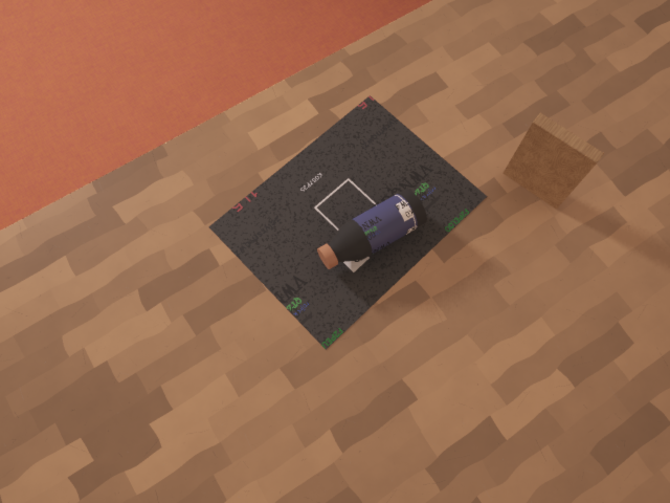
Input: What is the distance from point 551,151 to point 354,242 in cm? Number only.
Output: 26.4
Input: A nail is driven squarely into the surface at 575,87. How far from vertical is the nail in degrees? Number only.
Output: 0
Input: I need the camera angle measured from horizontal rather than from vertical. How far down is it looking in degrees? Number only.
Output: 69
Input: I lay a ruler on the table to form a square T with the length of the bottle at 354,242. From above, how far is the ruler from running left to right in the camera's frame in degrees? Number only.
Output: 57
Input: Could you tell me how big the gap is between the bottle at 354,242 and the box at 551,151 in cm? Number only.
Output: 14.3
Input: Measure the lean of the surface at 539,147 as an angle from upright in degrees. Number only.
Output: 0
